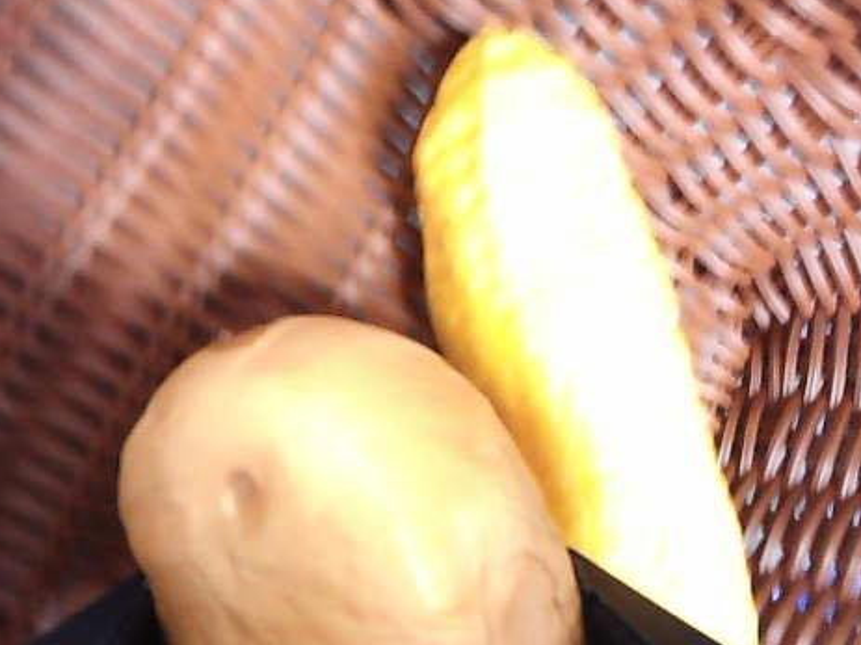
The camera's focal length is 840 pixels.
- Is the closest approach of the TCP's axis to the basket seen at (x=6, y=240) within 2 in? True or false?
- false
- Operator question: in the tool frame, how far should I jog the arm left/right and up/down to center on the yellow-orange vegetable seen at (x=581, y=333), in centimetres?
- It's 3.5 cm to the right and 3.4 cm up.
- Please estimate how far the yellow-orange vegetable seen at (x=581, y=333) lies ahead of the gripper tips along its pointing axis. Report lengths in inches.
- About 0.9 in along the axis.
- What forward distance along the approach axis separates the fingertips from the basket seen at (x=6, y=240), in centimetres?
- About 3.3 cm, forward only.
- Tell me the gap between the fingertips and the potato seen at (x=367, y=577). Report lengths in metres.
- 0.045 m in a straight line.
